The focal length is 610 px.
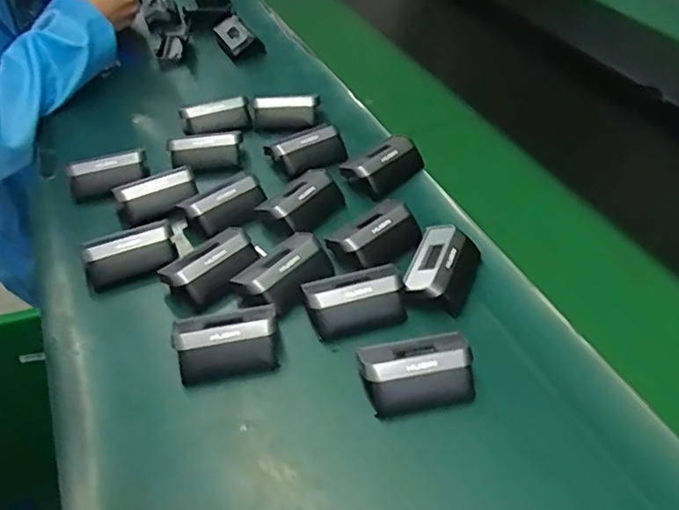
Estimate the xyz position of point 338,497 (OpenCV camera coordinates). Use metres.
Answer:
(-0.001, 0.144, 0.360)

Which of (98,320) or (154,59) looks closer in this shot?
(98,320)

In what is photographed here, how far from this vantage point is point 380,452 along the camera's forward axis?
14.92 inches

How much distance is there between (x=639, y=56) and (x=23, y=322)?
3.305 feet

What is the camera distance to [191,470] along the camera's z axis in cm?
37.6

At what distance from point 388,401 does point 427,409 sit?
0.088 ft

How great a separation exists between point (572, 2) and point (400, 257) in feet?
2.903

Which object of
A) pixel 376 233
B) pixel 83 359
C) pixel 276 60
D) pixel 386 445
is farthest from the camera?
pixel 276 60

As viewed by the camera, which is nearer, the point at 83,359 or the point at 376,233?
the point at 83,359

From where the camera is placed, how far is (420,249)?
1.593ft

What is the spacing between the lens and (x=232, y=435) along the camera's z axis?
0.394 m

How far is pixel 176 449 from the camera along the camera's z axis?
38.8cm

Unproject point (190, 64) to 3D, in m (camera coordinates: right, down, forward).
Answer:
(-0.194, -0.247, 0.788)

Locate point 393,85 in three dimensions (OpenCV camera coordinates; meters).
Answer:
(0.125, -0.390, 1.398)

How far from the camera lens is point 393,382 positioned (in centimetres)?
39.3

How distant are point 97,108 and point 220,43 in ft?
0.603

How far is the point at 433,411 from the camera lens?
400 mm

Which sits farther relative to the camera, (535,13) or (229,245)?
(535,13)

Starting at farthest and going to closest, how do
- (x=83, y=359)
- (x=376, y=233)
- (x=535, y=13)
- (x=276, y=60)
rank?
(x=535, y=13)
(x=276, y=60)
(x=376, y=233)
(x=83, y=359)

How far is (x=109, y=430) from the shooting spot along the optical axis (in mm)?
399

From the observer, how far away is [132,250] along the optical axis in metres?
0.499

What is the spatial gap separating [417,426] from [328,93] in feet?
1.422

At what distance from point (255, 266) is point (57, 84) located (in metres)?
0.393
